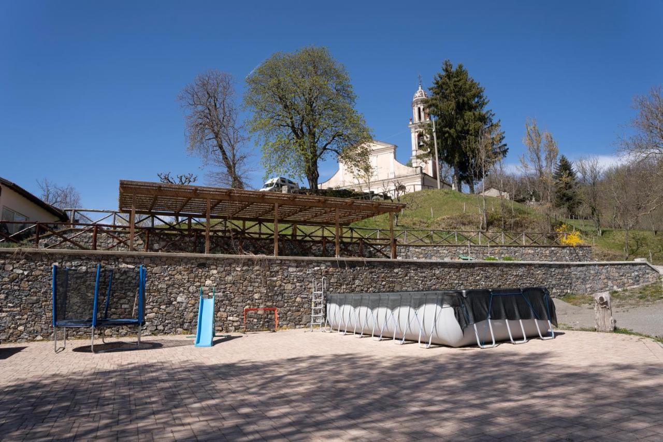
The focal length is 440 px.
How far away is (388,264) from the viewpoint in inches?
678

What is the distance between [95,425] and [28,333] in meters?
9.40

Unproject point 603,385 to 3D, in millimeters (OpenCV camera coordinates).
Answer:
(3450, 2092, 5574)

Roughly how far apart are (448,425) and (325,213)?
1509 cm

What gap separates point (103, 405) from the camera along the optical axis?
5.33m

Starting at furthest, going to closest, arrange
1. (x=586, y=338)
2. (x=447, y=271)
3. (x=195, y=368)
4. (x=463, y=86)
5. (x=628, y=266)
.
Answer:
1. (x=463, y=86)
2. (x=628, y=266)
3. (x=447, y=271)
4. (x=586, y=338)
5. (x=195, y=368)

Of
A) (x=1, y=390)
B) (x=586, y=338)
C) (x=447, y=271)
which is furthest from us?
(x=447, y=271)

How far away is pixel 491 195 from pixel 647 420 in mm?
48629

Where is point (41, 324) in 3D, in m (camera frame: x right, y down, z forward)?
(-7.94, 2.82, 12.01)

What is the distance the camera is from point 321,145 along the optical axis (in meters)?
32.6

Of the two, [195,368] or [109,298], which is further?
[109,298]

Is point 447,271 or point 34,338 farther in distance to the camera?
point 447,271

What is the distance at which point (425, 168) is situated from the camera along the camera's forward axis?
49.3 metres

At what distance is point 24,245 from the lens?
46.6 ft

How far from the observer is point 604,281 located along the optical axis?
23.4 m

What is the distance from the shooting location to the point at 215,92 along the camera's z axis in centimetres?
3366

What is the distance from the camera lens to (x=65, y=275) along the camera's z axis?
33.8 feet

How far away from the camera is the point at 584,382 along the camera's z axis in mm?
5832

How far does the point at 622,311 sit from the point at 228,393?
18.2m

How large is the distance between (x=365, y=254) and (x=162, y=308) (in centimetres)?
1040

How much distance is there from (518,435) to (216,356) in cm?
685

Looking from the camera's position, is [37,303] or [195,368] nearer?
[195,368]

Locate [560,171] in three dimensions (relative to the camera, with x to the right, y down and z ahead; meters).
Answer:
(23.04, -4.95, 44.12)
